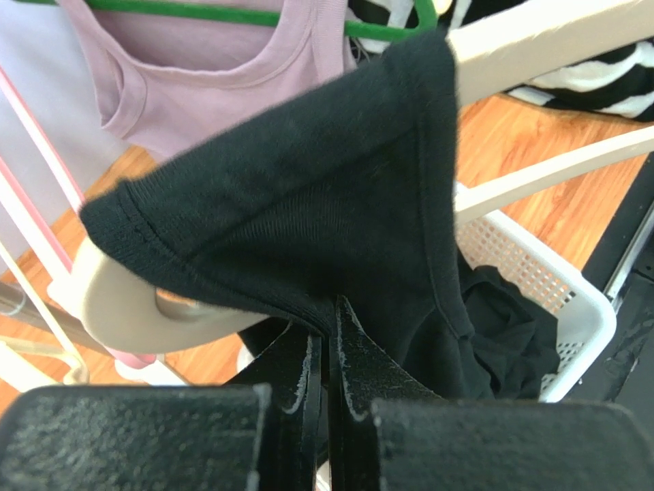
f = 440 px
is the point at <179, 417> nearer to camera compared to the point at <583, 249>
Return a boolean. True
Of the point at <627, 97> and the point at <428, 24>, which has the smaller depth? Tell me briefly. Should be the point at <428, 24>.
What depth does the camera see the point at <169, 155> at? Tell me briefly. Around 54 cm.
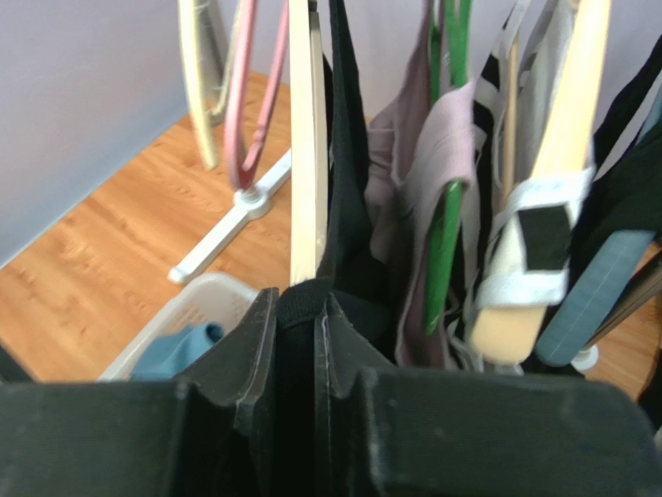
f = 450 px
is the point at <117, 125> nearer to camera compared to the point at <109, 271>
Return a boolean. False
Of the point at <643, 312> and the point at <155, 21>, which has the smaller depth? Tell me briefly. Should be the point at <643, 312>.
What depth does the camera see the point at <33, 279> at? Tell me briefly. Around 69 cm.
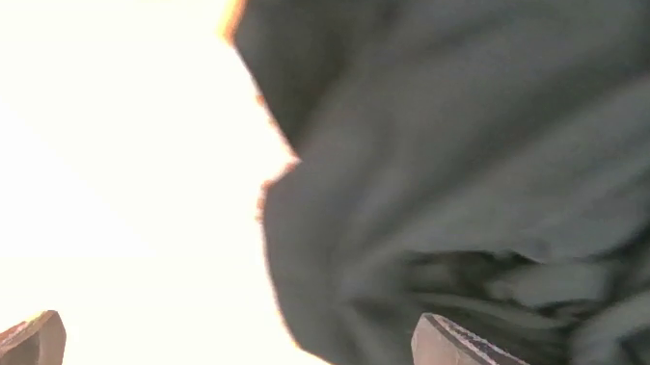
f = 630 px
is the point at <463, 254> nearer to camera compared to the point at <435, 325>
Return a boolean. False
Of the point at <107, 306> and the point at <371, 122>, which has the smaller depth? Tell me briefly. Should be the point at <371, 122>.
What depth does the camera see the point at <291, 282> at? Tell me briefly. Around 27 cm.
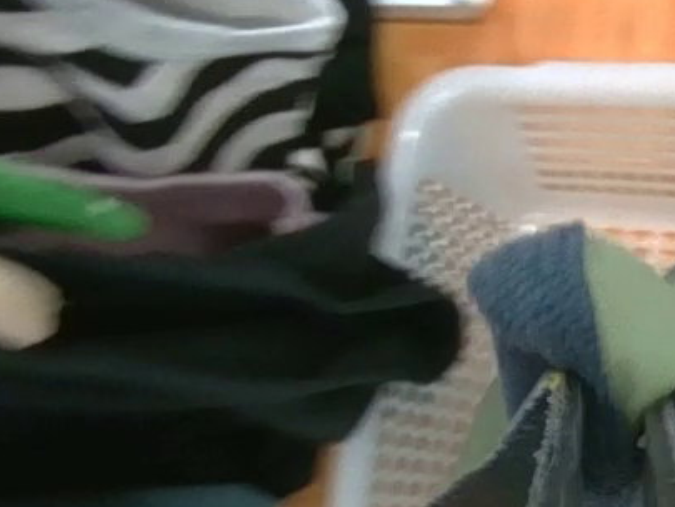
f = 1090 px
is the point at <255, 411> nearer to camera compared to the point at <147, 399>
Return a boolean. False
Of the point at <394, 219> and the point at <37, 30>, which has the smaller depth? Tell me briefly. Should be the point at <37, 30>.
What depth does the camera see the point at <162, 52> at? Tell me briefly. Around 32 cm.
